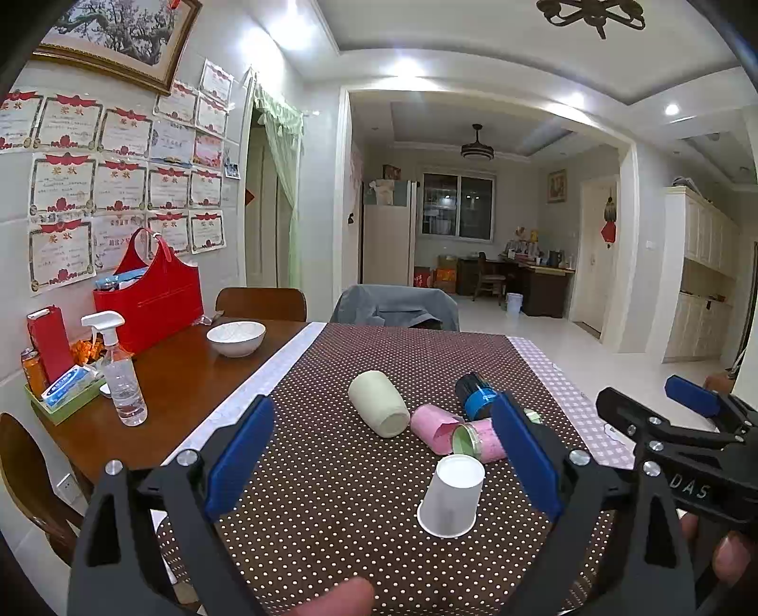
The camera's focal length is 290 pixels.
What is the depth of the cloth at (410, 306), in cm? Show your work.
Physical size: about 49.9 cm
Endpoints: (337, 302), (457, 310)
Size in pixels = sqrt((457 - 337)^2 + (310 - 302)^2) = 120 px
Distance from the camera = focal length * physical size / size in pixels = 290 * 49.9 / 120 = 120.6 cm
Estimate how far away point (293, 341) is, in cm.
80.9
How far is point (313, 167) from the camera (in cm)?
231.4
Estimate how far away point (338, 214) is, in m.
2.438
